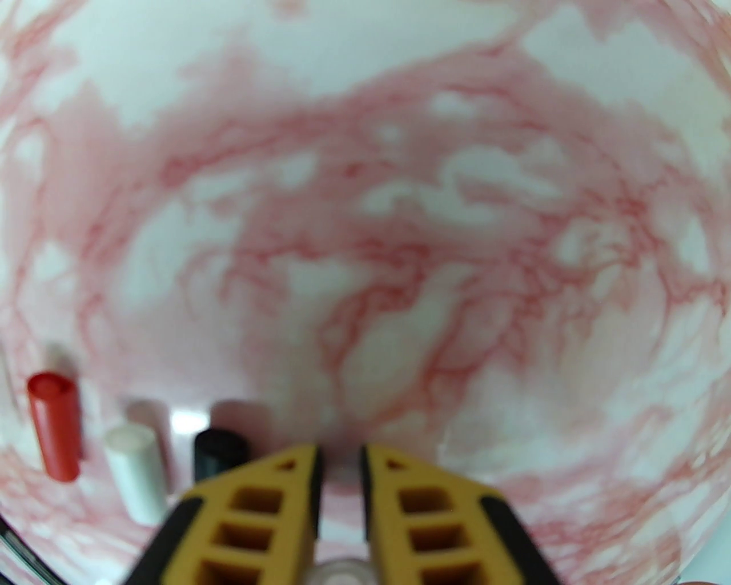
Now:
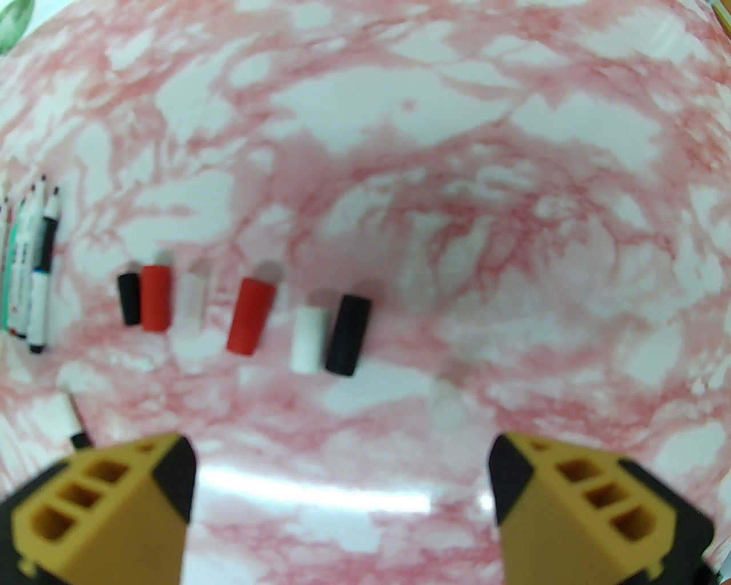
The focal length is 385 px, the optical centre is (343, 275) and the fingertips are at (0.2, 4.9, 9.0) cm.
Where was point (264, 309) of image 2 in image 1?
[73, 416]
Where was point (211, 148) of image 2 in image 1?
out of view
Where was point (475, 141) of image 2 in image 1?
[442, 86]
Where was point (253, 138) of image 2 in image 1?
[22, 116]
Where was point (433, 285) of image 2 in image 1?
[334, 406]
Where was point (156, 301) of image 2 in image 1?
out of view
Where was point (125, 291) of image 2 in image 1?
out of view
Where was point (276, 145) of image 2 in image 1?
[47, 125]
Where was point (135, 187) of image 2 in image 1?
out of view
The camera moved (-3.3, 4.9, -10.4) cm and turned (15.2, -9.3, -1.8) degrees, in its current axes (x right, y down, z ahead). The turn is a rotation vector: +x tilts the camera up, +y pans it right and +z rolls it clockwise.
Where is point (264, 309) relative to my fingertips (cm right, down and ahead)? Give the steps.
Match in image 1: (73, 416)
Lens distortion: too large to triangulate
Estimated depth ≈ 18.7 cm
Right of the camera = (x - centre x) × depth / focal length = (264 - 343) × 18.7 / 385 = -3.8 cm
Down from the camera = (y - centre y) × depth / focal length = (309 - 275) × 18.7 / 385 = 1.7 cm
Offset = (right, down, depth) - fingertips = (-3.8, 1.7, 18.7) - (0.2, 4.9, 9.0) = (-4.0, -3.2, 9.7) cm
Would the fingertips close on that exact spot? no
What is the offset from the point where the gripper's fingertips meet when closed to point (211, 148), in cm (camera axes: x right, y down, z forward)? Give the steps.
Match in image 1: out of view, so can't triangulate
Estimated depth ≈ 21.0 cm
Right of the camera ≈ -7.9 cm
Down from the camera ≈ -7.6 cm
Offset = (right, down, depth) - fingertips = (-7.9, -7.6, 21.0) - (0.2, 4.9, 9.0) = (-8.1, -12.5, 12.0) cm
Would the fingertips close on that exact spot? no
